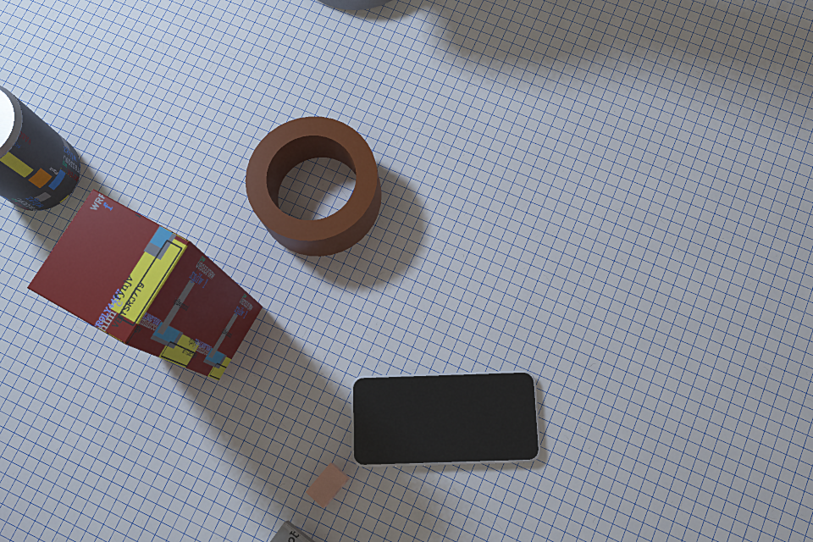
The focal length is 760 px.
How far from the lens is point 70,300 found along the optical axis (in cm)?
46.5

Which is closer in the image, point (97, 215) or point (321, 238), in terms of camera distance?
point (97, 215)

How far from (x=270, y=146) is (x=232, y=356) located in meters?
0.182

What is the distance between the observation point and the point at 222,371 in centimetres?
64.7

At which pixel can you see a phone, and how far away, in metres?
(445, 418), 0.627 metres

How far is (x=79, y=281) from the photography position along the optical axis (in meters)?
0.468

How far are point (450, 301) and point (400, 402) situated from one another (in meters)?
0.096

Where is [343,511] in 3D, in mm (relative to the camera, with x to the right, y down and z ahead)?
(-51, 195, 620)

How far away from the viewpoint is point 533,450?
0.617 meters

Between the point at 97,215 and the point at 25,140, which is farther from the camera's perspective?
the point at 25,140

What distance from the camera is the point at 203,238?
68.3 centimetres

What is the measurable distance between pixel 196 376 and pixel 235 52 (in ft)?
1.012

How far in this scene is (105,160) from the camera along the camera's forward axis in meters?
0.706

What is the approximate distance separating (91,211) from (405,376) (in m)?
0.281

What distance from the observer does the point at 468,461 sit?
61.7cm

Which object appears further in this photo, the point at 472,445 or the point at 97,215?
the point at 472,445

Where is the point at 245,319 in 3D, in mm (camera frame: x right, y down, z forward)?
(-134, 41, 637)

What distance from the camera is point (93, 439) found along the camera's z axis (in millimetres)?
643
